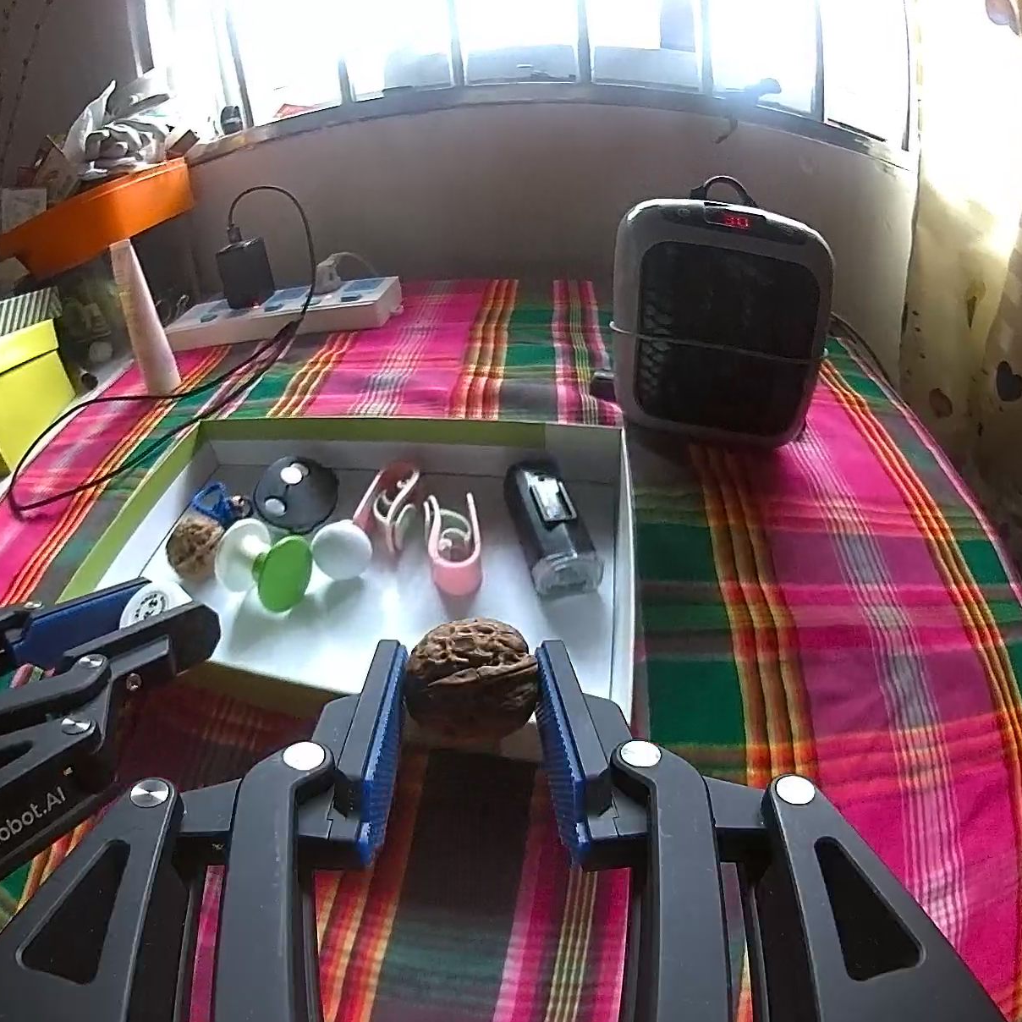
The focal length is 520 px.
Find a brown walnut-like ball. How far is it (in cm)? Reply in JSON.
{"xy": [470, 673], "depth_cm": 10.4}
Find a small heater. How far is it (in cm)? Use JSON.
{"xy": [720, 326], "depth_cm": 22.2}
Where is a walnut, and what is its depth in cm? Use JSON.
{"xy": [194, 540], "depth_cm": 21.9}
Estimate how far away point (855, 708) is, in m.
0.15
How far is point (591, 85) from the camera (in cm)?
39.5
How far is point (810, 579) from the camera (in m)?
0.20
